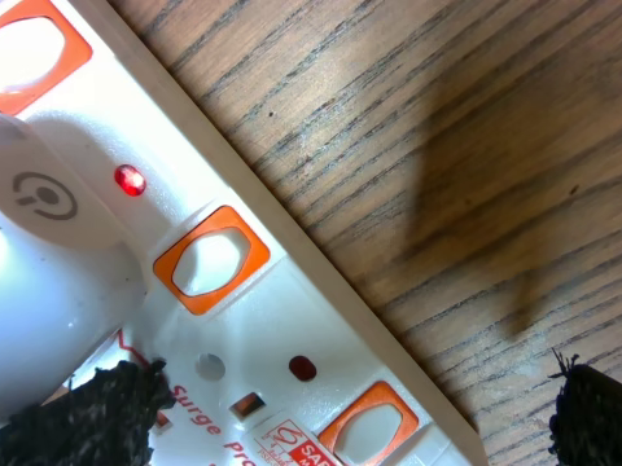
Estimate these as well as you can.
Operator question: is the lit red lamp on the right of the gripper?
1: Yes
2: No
2
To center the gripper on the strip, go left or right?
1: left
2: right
1
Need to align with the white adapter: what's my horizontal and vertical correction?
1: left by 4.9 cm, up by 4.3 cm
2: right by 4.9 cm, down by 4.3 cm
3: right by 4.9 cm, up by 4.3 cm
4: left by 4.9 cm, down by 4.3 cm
1
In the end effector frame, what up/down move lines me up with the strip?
up by 0.9 cm
